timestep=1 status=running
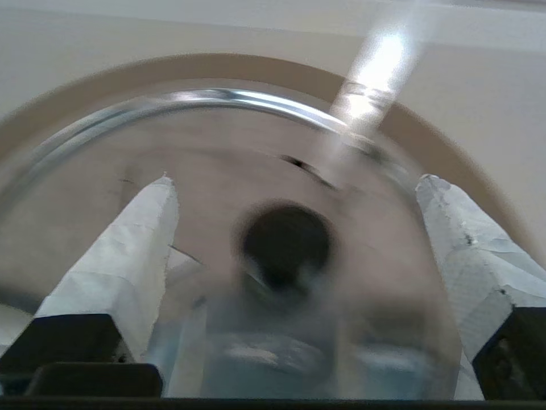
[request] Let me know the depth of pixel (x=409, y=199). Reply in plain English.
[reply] That's 21.0 cm.
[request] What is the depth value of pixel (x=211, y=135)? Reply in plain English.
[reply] Somewhere near 22.1 cm.
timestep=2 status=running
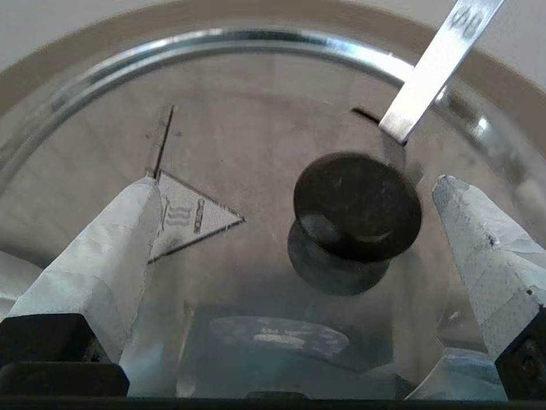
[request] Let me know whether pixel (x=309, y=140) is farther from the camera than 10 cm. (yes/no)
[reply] Yes
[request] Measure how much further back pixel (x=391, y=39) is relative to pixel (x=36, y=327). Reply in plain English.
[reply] Roughly 12.8 cm farther from the camera.
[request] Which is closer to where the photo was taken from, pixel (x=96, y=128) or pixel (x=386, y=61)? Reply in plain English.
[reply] Pixel (x=96, y=128) is closer.
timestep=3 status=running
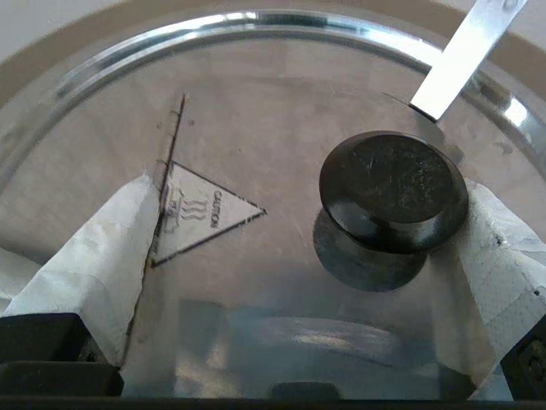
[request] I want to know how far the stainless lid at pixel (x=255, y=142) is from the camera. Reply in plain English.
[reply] Depth: 15.8 cm.
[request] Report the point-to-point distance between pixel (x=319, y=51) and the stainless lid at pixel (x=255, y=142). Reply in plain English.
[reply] Looks like 6.3 cm.
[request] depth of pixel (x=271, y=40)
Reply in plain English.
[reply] Somewhere near 18.3 cm.
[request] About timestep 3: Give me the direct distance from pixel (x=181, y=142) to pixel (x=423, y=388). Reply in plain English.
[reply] Looks like 12.6 cm.
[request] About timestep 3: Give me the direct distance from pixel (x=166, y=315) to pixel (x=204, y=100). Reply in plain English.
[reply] approx 9.7 cm
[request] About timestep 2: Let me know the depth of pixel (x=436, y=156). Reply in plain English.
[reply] Estimated at 17.8 cm.
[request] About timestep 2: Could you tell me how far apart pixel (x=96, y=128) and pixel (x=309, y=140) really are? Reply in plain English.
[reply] Best guess: 9.9 cm.
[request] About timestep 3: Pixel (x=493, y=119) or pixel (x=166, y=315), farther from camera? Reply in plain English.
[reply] That would be pixel (x=493, y=119).
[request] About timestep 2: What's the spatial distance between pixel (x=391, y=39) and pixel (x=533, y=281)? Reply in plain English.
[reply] Looks like 15.8 cm.
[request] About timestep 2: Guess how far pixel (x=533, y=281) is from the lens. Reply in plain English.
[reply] The depth is 9.0 cm.
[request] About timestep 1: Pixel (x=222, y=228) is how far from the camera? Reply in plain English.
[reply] The camera is 19.2 cm from pixel (x=222, y=228).
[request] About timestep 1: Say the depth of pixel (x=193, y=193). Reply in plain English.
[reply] Somewhere near 20.1 cm.
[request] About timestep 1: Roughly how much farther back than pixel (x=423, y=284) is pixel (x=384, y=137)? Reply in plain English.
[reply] 4.0 cm.
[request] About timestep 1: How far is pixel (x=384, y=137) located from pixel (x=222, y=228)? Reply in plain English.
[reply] They're about 11.4 cm apart.
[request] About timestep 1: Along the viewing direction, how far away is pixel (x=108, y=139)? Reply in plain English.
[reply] It's 21.3 cm away.
